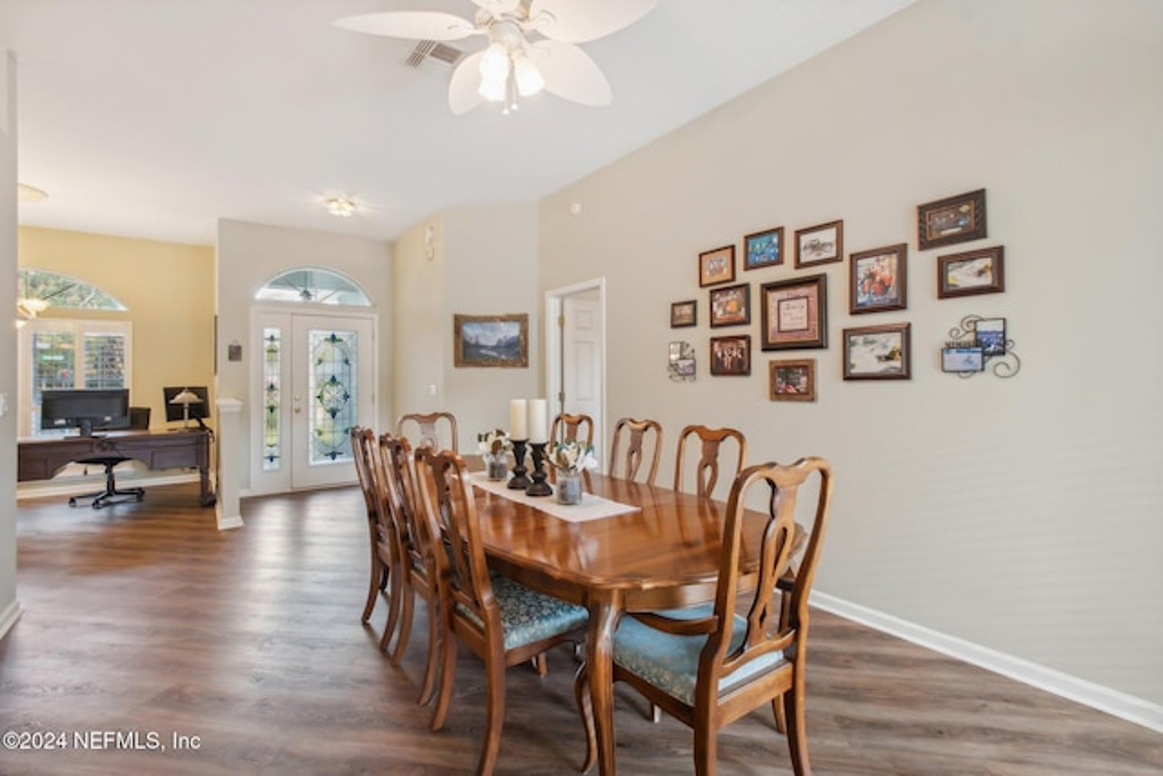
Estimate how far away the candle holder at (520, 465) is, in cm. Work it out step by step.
Edges: (518, 440), (518, 490)
Physical size ≈ 22.9 cm
Size in the image = 490 - 440 = 50 px
Focal length ≈ 520 px
Distance from the camera = focal length · physical size / size in the image = 520 · 22.9 / 50 = 238.2 cm
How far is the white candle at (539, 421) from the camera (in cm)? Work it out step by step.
Edges: (537, 398), (538, 443)
Physical size ≈ 19.5 cm
Size in the image = √((538 - 537)² + (443 - 398)²) = 45 px
Distance from the camera = focal length · physical size / size in the image = 520 · 19.5 / 45 = 225.3 cm
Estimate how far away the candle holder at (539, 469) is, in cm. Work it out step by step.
Edges: (537, 443), (539, 497)
Physical size ≈ 23.5 cm
Size in the image = √((539 - 537)² + (497 - 443)²) = 54 px
Distance from the camera = focal length · physical size / size in the image = 520 · 23.5 / 54 = 226.3 cm
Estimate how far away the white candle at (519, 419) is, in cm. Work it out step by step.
Edges: (518, 398), (518, 441)
Physical size ≈ 18.5 cm
Size in the image = 441 - 398 = 43 px
Distance from the camera = focal length · physical size / size in the image = 520 · 18.5 / 43 = 223.7 cm
